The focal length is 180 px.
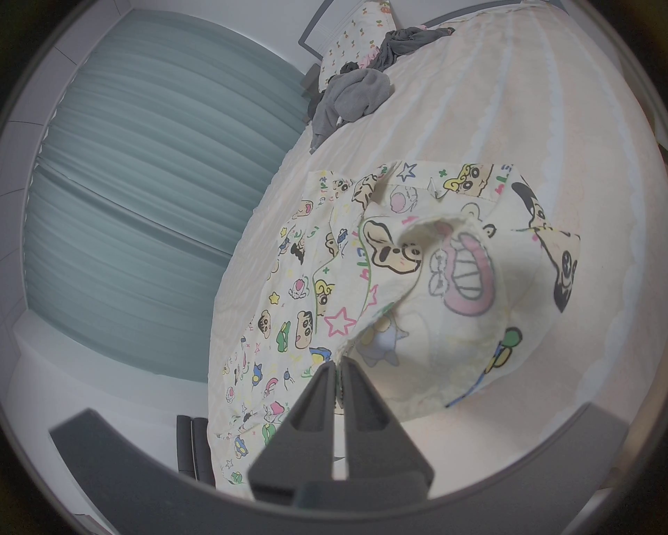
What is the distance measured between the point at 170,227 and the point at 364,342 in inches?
64.76

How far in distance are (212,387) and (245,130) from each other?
64.34 inches

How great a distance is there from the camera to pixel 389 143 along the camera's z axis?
0.23 metres

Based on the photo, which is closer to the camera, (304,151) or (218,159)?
(304,151)

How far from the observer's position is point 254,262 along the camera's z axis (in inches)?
22.23

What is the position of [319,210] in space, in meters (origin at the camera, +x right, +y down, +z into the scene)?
(-0.021, -0.086, 0.264)

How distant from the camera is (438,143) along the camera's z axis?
163 millimetres

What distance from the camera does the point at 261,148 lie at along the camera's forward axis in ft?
3.95

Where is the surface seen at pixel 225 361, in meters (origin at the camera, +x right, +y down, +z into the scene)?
(-0.340, 0.294, 0.476)

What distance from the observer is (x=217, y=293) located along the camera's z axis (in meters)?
1.19

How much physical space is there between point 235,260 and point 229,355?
696mm

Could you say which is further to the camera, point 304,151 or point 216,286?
point 216,286

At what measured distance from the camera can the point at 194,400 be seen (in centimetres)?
137.7

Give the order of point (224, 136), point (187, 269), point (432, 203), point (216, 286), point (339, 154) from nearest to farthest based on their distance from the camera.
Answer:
point (432, 203) → point (339, 154) → point (224, 136) → point (187, 269) → point (216, 286)

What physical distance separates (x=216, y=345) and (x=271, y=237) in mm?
577

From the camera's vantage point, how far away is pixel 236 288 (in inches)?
25.96

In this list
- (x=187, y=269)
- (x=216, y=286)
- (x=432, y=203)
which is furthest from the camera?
(x=216, y=286)

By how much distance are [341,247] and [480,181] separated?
0.482 ft

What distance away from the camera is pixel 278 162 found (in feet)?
4.30

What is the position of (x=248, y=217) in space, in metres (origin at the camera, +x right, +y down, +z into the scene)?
(-0.693, -0.408, 1.352)

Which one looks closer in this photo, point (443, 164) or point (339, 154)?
point (443, 164)

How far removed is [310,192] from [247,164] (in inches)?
51.49

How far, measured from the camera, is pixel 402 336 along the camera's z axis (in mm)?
103
